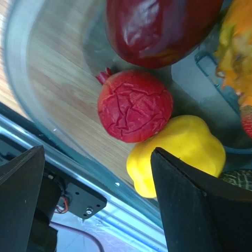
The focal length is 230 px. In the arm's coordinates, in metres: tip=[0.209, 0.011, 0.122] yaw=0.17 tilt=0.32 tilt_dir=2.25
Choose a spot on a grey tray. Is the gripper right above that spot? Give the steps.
Grey tray: pixel (18, 68)
Where the gripper would land: (106, 111)
Offset right in the picture ≈ -0.063 m
Offset up in the picture ≈ 0.042 m
Picture right, in the arm's axes = (cos(yaw), sin(yaw)) = (cos(0.17), sin(0.17)) = (0.986, 0.169)
Picture up, in the arm's axes = (-sin(yaw), cos(yaw)) = (-0.169, 0.986)
Move = offset right · picture right + offset up · picture up = -0.063 · (0.986, 0.169) + 0.042 · (-0.169, 0.986) = (-0.069, 0.031) m
New position = tip + move = (0.209, 0.011) + (-0.069, 0.031) = (0.140, 0.042) m
Distance to move = √((-0.069)² + 0.031²) = 0.076 m
Lined up (within 0.02 m)? 0.076 ≥ 0.02, so no
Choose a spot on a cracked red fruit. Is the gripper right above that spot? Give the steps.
Cracked red fruit: pixel (135, 105)
Where the gripper would land: (106, 111)
Offset right in the picture ≈ 0.023 m
Offset up in the picture ≈ 0.009 m
Picture right, in the arm's axes = (cos(yaw), sin(yaw)) = (cos(0.17), sin(0.17)) = (0.986, 0.169)
Picture up, in the arm's axes = (-sin(yaw), cos(yaw)) = (-0.169, 0.986)
Move = offset right · picture right + offset up · picture up = 0.023 · (0.986, 0.169) + 0.009 · (-0.169, 0.986) = (0.021, 0.013) m
New position = tip + move = (0.209, 0.011) + (0.021, 0.013) = (0.230, 0.024) m
Distance to move = √(0.021² + 0.013²) = 0.025 m
Lined up (within 0.02 m)? 0.025 ≥ 0.02, so no
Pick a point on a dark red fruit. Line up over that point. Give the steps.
Dark red fruit: pixel (159, 26)
Where the gripper would land: (106, 111)
Offset right in the picture ≈ 0.033 m
Offset up in the picture ≈ 0.070 m
Picture right, in the arm's axes = (cos(yaw), sin(yaw)) = (cos(0.17), sin(0.17)) = (0.986, 0.169)
Picture up, in the arm's axes = (-sin(yaw), cos(yaw)) = (-0.169, 0.986)
Move = offset right · picture right + offset up · picture up = 0.033 · (0.986, 0.169) + 0.070 · (-0.169, 0.986) = (0.021, 0.075) m
New position = tip + move = (0.209, 0.011) + (0.021, 0.075) = (0.230, 0.086) m
Distance to move = √(0.021² + 0.075²) = 0.078 m
Lined up before moving (within 0.02 m)? 0.078 ≥ 0.02, so no
